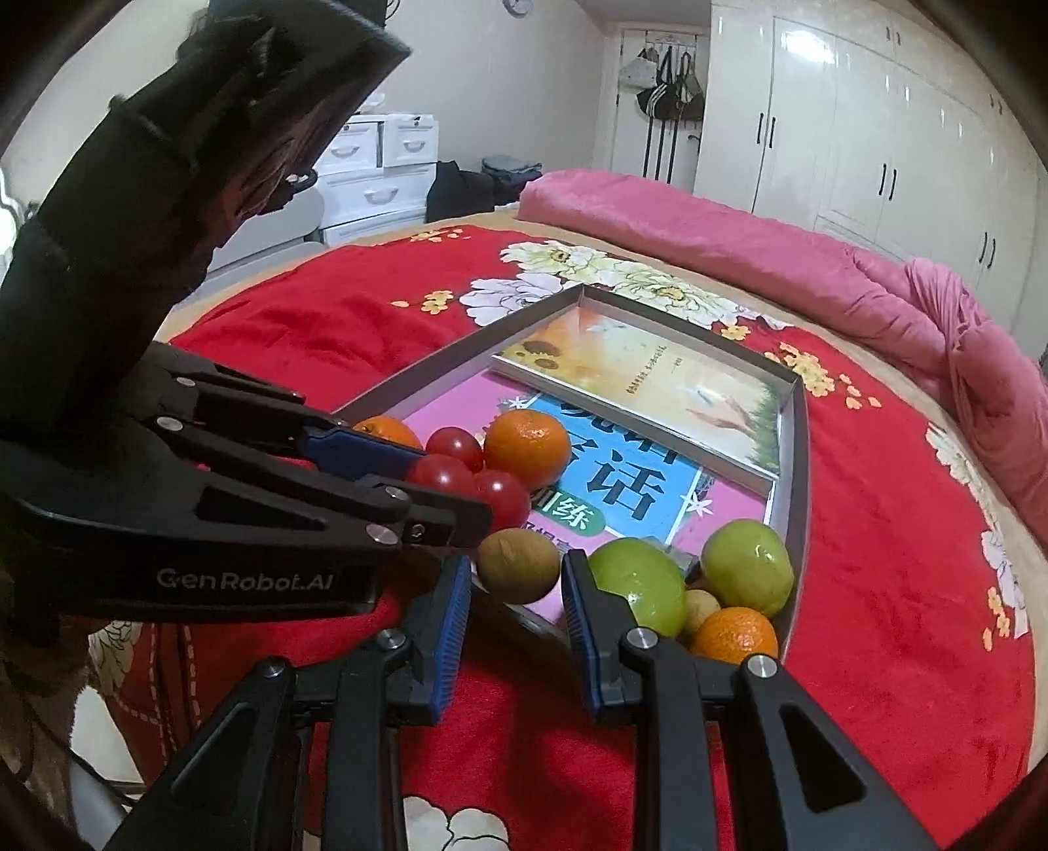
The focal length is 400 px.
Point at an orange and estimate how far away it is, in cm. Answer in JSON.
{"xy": [525, 444], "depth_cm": 18.1}
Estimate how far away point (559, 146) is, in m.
2.269
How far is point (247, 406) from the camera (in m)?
0.109
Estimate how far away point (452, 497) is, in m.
0.123
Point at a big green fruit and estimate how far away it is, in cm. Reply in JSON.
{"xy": [627, 568], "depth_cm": 12.8}
